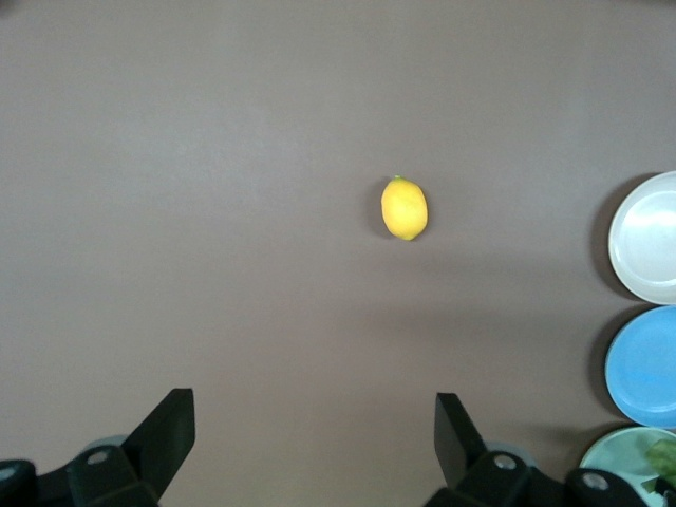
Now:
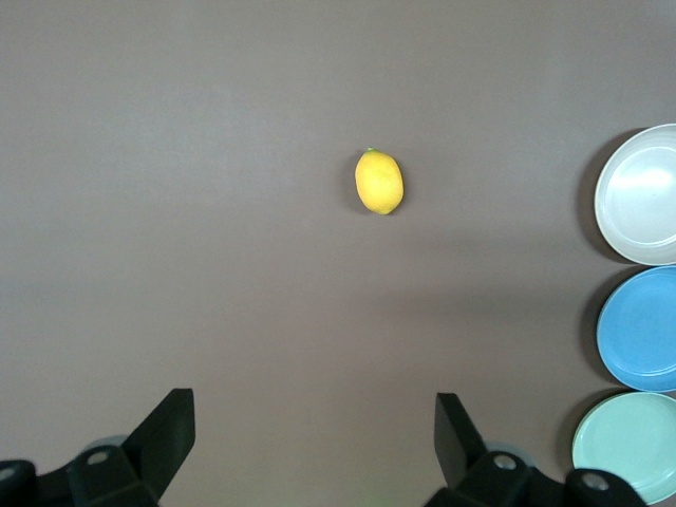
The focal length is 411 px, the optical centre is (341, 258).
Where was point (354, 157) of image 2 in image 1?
[381, 183]
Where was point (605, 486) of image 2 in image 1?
on the gripper
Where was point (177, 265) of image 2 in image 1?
[200, 277]
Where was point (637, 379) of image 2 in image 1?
[642, 415]
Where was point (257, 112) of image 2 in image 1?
[289, 134]
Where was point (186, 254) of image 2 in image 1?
[210, 266]
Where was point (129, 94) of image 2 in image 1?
[166, 109]
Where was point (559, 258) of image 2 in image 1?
[572, 291]
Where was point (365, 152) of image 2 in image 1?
[393, 179]
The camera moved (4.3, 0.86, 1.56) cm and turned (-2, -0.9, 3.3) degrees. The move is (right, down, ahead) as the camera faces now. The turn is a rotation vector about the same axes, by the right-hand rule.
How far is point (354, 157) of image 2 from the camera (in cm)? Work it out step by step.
Same point in image 1: (381, 183)
Lens distortion: small
Without the rotation = (381, 183) rotated by (2, 0.9, -3.3) degrees = (383, 166)
Shift in x = 383 - 354 = 29 px
Pixels from centre = 383 - 341 = 42 px
Depth = (focal length * move right - pixels from centre * move ahead) / shift = (411 * 4.3 - 42 * 1.56) / 29 = (1767.3 - 65.52) / 29 = 1701.78 / 29 = 58.7 cm
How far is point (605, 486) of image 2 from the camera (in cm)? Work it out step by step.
Same point in image 1: it moves with the camera, so can't triangulate
Depth ~ 9.3 cm
